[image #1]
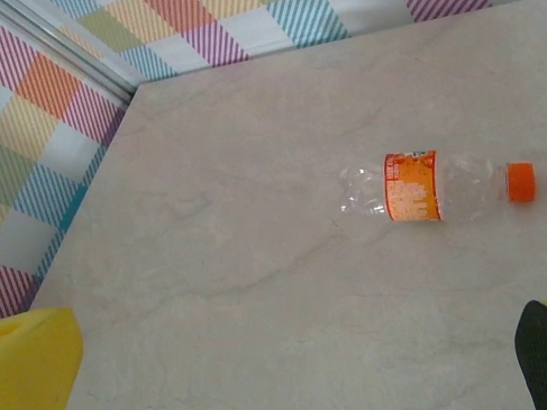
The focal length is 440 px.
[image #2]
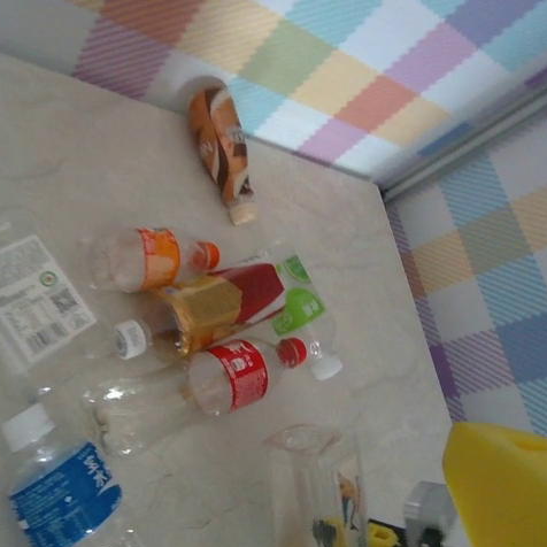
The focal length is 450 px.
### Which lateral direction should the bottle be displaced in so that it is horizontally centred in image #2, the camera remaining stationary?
Right

